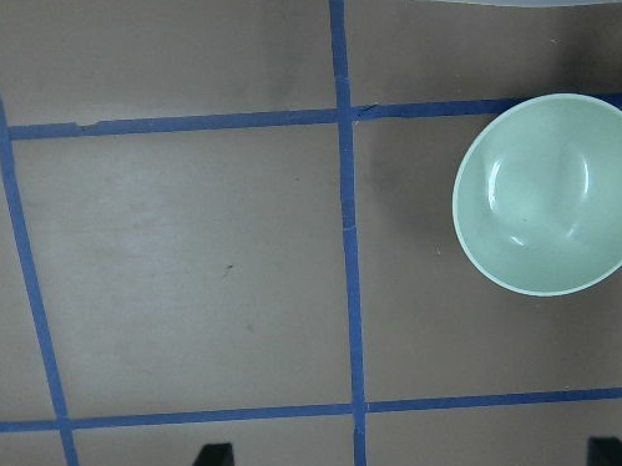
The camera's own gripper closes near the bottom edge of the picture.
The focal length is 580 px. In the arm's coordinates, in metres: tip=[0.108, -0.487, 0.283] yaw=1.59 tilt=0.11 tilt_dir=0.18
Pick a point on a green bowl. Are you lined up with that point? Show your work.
Green bowl: pixel (556, 188)
Where the gripper would land: (373, 237)
Offset right in the image ~ 0.137 m
Offset up in the image ~ 0.034 m
Image right, in the arm's axes = (cos(yaw), sin(yaw)) = (cos(1.59), sin(1.59)) = (-0.019, 1.000)
Image up, in the arm's axes = (-sin(yaw), cos(yaw)) = (-1.000, -0.019)
Move = offset right * image right + offset up * image up = 0.137 * (-0.019, 1.000) + 0.034 * (-1.000, -0.019) = (-0.037, 0.136) m
New position = tip + move = (0.108, -0.487) + (-0.037, 0.136) = (0.071, -0.351) m
Distance to move = sqrt((-0.037)**2 + 0.136**2) = 0.141 m
Lined up (within 0.02 m)? 0.141 >= 0.02, so no
